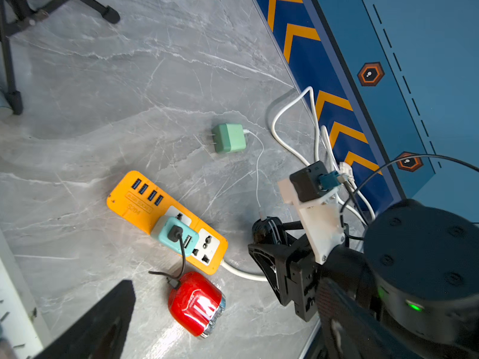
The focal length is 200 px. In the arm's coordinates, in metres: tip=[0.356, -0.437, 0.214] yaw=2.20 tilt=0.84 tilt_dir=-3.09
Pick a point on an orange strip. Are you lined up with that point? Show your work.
Orange strip: at (139, 199)
Going straight down, the gripper lands at: (148, 247)
Error right in the image ≈ -0.019 m
Error up in the image ≈ 0.055 m
Image right, in the arm's axes = (cos(yaw), sin(yaw)) = (cos(2.20), sin(2.20)) = (-0.589, 0.808)
Image up, in the arm's axes = (-sin(yaw), cos(yaw)) = (-0.808, -0.589)
Move = error right × image right + error up × image up = -0.019 × (-0.589, 0.808) + 0.055 × (-0.808, -0.589) = (-0.033, -0.048) m
New position = tip + move = (0.356, -0.437) + (-0.033, -0.048) = (0.323, -0.485) m
Length of the move = √((-0.033)² + (-0.048)²) = 0.058 m
Lined up (within 0.02 m)? 0.058 ≥ 0.02, so no
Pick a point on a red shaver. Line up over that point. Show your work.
Red shaver: at (195, 303)
Going straight down, the gripper lands at: (148, 247)
Error right in the image ≈ 0.053 m
Error up in the image ≈ -0.062 m
Image right, in the arm's axes = (cos(yaw), sin(yaw)) = (cos(2.20), sin(2.20)) = (-0.589, 0.808)
Image up, in the arm's axes = (-sin(yaw), cos(yaw)) = (-0.808, -0.589)
Move = error right × image right + error up × image up = 0.053 × (-0.589, 0.808) + (-0.062) × (-0.808, -0.589) = (0.019, 0.079) m
New position = tip + move = (0.356, -0.437) + (0.019, 0.079) = (0.375, -0.358) m
Length of the move = √(0.019² + 0.079²) = 0.081 m
Lined up already (within 0.02 m)? 0.081 ≥ 0.02, so no
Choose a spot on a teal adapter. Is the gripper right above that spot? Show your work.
Teal adapter: at (174, 237)
Going straight down, the gripper lands at: (148, 247)
Error right in the image ≈ 0.006 m
Error up in the image ≈ 0.017 m
Image right, in the arm's axes = (cos(yaw), sin(yaw)) = (cos(2.20), sin(2.20)) = (-0.589, 0.808)
Image up, in the arm's axes = (-sin(yaw), cos(yaw)) = (-0.808, -0.589)
Move = error right × image right + error up × image up = 0.006 × (-0.589, 0.808) + 0.017 × (-0.808, -0.589) = (-0.017, -0.005) m
New position = tip + move = (0.356, -0.437) + (-0.017, -0.005) = (0.339, -0.442) m
Length of the move = √((-0.017)² + (-0.005)²) = 0.018 m
Lined up (within 0.02 m)? 0.018 < 0.02, so yes
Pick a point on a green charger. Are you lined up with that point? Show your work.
Green charger: at (228, 138)
Going straight down, the gripper lands at: (148, 247)
Error right in the image ≈ 0.103 m
Error up in the image ≈ 0.150 m
Image right, in the arm's axes = (cos(yaw), sin(yaw)) = (cos(2.20), sin(2.20)) = (-0.589, 0.808)
Image up, in the arm's axes = (-sin(yaw), cos(yaw)) = (-0.808, -0.589)
Move = error right × image right + error up × image up = 0.103 × (-0.589, 0.808) + 0.150 × (-0.808, -0.589) = (-0.182, -0.005) m
New position = tip + move = (0.356, -0.437) + (-0.182, -0.005) = (0.174, -0.442) m
Length of the move = √((-0.182)² + (-0.005)²) = 0.182 m
Lined up (within 0.02 m)? 0.182 ≥ 0.02, so no
